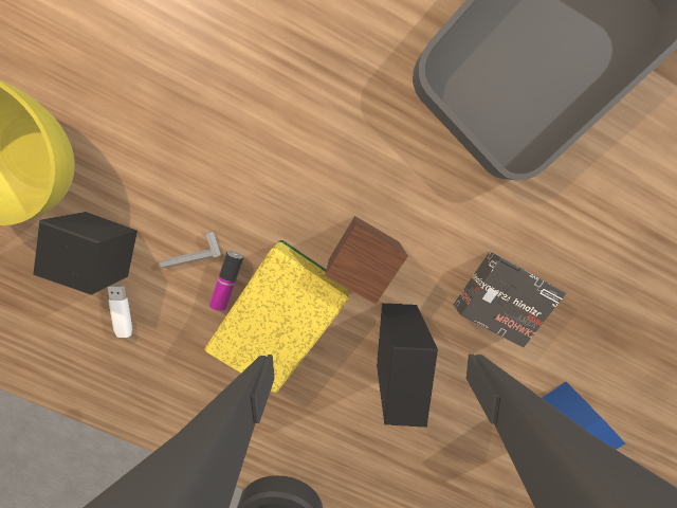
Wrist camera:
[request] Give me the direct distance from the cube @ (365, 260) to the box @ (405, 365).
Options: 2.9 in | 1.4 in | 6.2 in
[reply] 2.9 in
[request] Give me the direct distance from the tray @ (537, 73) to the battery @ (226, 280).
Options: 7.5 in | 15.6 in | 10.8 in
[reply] 10.8 in
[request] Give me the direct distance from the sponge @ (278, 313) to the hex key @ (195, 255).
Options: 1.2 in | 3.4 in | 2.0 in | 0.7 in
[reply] 3.4 in
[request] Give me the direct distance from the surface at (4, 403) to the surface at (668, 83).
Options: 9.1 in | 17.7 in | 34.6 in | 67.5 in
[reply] 67.5 in
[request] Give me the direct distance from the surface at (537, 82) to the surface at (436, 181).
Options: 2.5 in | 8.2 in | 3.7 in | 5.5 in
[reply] 3.7 in
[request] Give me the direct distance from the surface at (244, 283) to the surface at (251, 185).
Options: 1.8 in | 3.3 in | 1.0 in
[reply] 3.3 in
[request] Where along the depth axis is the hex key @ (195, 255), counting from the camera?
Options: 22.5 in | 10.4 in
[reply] 10.4 in
